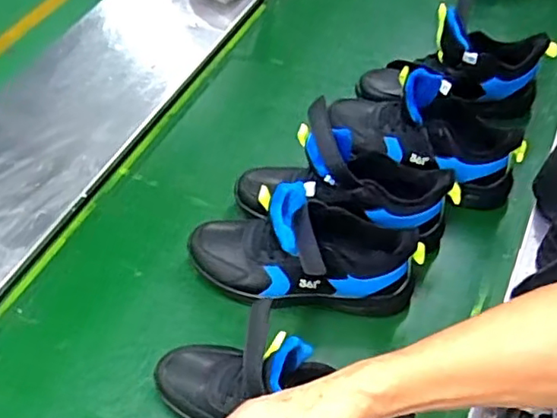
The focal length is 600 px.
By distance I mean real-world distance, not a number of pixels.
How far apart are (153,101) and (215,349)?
50.0cm

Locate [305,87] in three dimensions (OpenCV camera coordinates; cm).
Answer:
(4.7, -20.8, 108.3)

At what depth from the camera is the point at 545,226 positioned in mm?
820

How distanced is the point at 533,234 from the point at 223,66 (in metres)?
0.59

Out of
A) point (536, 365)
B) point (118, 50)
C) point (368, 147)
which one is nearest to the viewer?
point (536, 365)

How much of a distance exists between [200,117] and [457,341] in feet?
2.25

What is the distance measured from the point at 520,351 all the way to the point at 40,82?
880 mm

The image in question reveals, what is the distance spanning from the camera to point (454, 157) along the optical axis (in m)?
0.85

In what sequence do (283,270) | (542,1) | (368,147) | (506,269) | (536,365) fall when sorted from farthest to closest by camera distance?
(542,1) > (368,147) > (506,269) > (283,270) > (536,365)

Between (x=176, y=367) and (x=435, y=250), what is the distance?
15.60 inches

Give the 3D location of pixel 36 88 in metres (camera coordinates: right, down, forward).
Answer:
(-0.391, -0.189, 1.004)

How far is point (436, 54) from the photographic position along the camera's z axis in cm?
99.0

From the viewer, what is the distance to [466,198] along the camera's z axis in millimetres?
867

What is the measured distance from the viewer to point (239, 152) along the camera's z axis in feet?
3.11

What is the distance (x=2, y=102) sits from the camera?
962 mm

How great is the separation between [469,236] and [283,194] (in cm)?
34.4

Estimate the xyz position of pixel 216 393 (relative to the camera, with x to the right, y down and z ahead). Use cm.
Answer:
(-6.4, 19.2, 59.8)

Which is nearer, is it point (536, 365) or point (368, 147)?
point (536, 365)

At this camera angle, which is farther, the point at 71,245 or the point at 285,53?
the point at 285,53

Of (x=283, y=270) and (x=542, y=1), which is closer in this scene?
(x=283, y=270)

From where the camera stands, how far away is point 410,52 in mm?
1098

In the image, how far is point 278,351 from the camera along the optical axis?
0.54 m

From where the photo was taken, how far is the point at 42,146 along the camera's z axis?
0.91 meters
